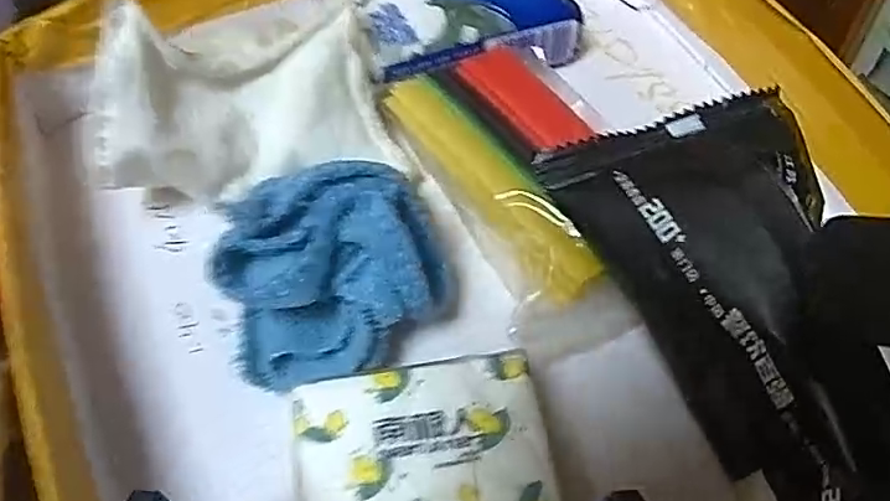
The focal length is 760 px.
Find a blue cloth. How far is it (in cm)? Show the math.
Pixel: (329, 275)
Endpoints: (234, 303), (437, 235)
Span in pixels = √((437 - 234)² + (303 - 235)²) = 214 px
True span ≈ 5.1 cm
Depth = focal length · true span / span in pixels = 760 · 5.1 / 214 = 18.1 cm
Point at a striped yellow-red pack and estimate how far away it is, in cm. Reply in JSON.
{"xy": [490, 139], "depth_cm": 20.1}
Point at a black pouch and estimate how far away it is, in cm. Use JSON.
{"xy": [738, 288], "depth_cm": 15.4}
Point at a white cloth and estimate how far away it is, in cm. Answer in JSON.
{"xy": [217, 89], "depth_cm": 19.8}
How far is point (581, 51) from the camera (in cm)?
24.8
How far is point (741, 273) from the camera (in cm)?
15.4
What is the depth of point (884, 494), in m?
0.134
